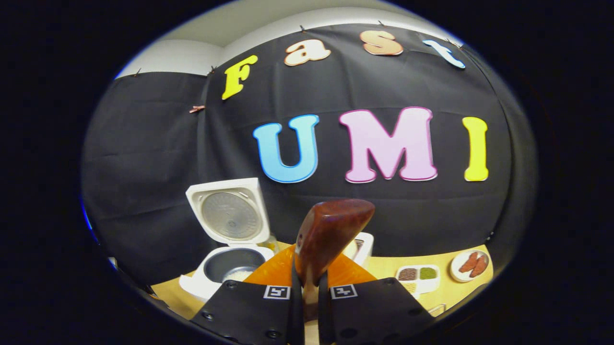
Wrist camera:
### Can you tell how far the point at [260, 71] is from the camera? Reply in plain English.
I'd estimate 578 mm.

### Is the point at [224, 258] nearer to the point the photo was taken from than the point at [391, 125]? Reply YES or NO.
YES.

### Work out how far the point at [391, 125] is from the point at [224, 258]. Reply in plain English.
Roughly 788 mm in a straight line.

### Which is nearer to us in this shot, the point at [304, 288] or the point at [421, 162]? Reply in plain English.
The point at [304, 288].

### Is the point at [359, 93] less than 240 mm from the camera? Reply YES or NO.
NO.

### Report the point-to-point distance between the point at [304, 288] and the point at [419, 205]. Reply in plain English.
About 593 mm apart.

### What's the z-distance of the point at [419, 205] from the camera? Reply in plain English.
The point at [419, 205] sits about 472 mm away.

